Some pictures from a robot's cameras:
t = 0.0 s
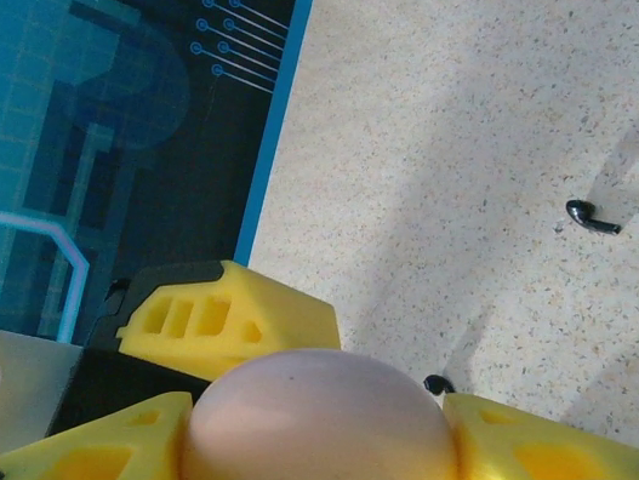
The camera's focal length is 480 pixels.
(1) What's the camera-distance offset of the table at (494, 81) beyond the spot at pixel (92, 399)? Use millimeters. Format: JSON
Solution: {"answer_mm": 241}
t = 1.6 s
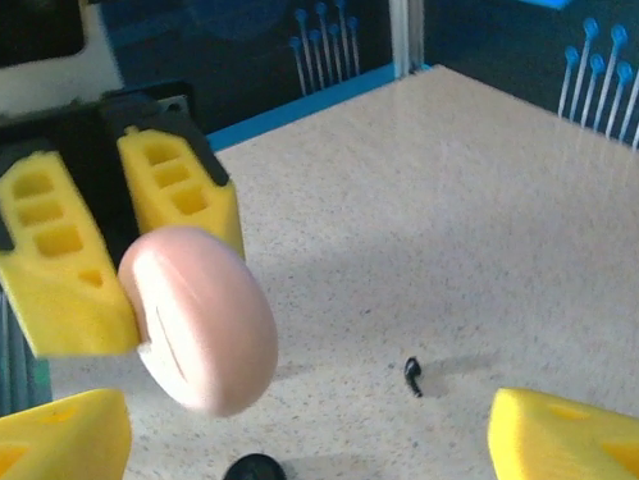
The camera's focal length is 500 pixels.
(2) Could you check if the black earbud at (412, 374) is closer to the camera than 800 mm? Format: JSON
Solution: {"answer": true}
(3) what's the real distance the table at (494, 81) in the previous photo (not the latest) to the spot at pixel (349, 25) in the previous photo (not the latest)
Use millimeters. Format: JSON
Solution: {"answer_mm": 278}
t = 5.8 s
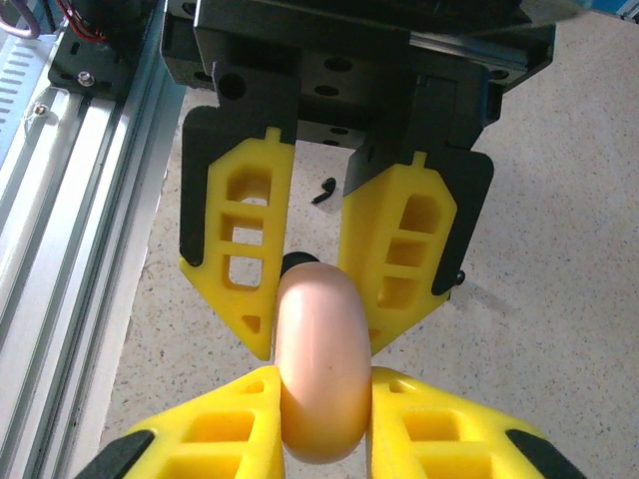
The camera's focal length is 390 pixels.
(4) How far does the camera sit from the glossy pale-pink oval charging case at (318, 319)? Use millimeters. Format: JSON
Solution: {"answer_mm": 84}
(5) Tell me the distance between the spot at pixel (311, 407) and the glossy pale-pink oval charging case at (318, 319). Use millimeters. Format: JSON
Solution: {"answer_mm": 18}
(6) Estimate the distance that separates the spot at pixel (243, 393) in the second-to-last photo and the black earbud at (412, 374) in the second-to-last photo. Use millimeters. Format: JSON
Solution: {"answer_mm": 331}
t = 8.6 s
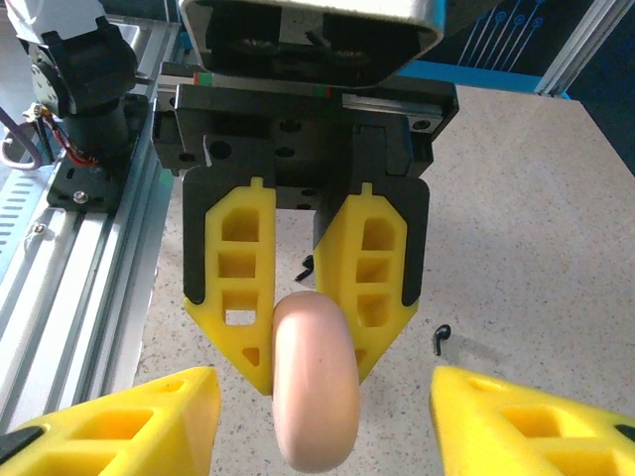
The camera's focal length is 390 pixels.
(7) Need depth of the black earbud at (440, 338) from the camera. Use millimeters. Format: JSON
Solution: {"answer_mm": 393}
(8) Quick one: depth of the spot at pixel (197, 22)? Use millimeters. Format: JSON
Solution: {"answer_mm": 83}
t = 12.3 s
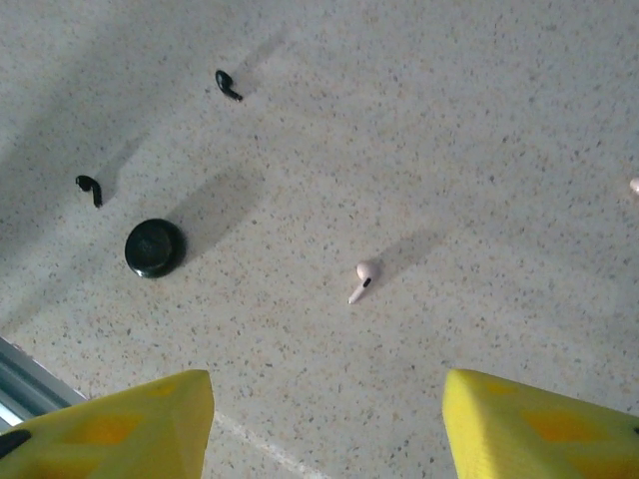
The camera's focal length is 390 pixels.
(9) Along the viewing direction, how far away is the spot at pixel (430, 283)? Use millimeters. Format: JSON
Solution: {"answer_mm": 274}
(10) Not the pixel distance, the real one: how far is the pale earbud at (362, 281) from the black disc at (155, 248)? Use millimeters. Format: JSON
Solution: {"answer_mm": 166}
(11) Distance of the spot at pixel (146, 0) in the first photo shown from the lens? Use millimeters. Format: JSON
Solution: {"answer_mm": 669}
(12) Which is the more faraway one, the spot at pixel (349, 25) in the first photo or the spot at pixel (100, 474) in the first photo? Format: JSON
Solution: {"answer": "spot at pixel (349, 25) in the first photo"}
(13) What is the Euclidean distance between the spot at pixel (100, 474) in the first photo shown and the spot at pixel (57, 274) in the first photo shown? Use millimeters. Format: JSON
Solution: {"answer_mm": 652}
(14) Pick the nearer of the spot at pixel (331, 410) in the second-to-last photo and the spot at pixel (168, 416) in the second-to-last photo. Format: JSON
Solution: {"answer": "spot at pixel (168, 416) in the second-to-last photo"}
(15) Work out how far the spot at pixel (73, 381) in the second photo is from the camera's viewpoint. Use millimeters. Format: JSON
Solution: {"answer_mm": 470}
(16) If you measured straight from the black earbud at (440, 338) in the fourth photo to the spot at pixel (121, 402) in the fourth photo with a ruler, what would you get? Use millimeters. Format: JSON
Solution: {"answer_mm": 365}
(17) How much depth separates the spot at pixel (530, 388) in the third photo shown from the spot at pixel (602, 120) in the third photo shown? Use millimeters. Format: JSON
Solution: {"answer_mm": 156}
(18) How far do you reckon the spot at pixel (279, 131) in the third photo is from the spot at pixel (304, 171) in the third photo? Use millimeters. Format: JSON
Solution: {"answer_mm": 311}
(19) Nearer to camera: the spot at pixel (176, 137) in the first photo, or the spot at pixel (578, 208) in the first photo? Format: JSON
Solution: {"answer": "spot at pixel (578, 208) in the first photo"}
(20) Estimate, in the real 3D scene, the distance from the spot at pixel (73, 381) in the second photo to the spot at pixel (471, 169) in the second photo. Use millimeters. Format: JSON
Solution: {"answer_mm": 509}
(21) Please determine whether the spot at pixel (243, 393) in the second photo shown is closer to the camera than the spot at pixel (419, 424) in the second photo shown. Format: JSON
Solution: {"answer": true}
